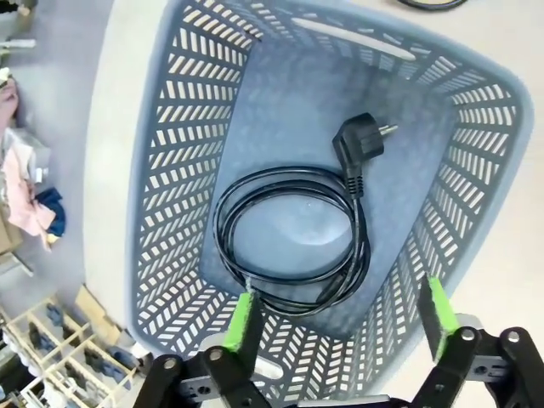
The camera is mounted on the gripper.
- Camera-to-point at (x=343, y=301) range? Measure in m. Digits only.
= 0.30
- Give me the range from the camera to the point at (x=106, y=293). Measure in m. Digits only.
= 1.94
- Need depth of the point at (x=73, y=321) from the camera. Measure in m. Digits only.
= 2.16
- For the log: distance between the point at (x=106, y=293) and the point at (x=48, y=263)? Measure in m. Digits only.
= 0.88
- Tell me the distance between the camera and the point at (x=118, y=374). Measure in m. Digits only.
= 1.91
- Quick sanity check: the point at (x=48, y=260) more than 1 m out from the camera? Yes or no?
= Yes
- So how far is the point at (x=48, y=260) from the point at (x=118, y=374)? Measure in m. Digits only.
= 1.18
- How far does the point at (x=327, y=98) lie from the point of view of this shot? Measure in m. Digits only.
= 0.26
